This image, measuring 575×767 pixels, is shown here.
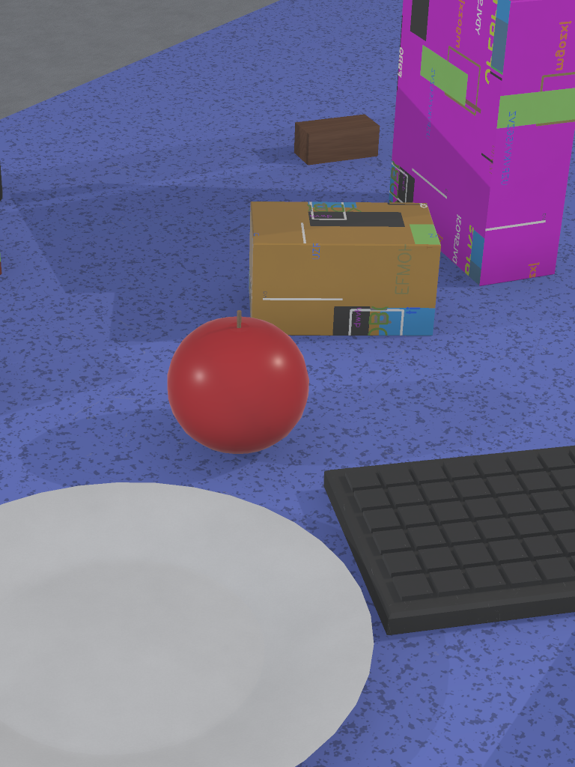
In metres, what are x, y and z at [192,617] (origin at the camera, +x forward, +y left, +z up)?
(0.706, 0.047, -0.115)

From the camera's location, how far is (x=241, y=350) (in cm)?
79.9

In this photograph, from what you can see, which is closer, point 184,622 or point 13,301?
point 184,622

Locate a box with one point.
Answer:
[344, 267]

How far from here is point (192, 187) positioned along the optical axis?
46.46 inches

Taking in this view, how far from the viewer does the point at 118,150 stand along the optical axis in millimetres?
1246

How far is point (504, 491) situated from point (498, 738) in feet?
0.568

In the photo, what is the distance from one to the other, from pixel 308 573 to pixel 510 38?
1.366 feet

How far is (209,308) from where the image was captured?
99.6 centimetres

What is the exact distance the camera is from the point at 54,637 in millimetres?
690

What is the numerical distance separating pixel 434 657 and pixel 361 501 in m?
0.110

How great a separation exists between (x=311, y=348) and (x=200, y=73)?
22.36 inches

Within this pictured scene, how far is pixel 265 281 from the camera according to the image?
94.4 centimetres

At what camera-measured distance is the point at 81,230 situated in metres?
1.102

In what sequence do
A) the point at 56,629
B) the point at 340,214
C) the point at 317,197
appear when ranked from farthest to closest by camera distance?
1. the point at 317,197
2. the point at 340,214
3. the point at 56,629

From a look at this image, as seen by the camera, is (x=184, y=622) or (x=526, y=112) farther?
(x=526, y=112)

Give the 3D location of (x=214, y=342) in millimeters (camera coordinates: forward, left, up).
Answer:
(805, 41, 23)

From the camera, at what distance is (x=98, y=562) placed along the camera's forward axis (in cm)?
74.1
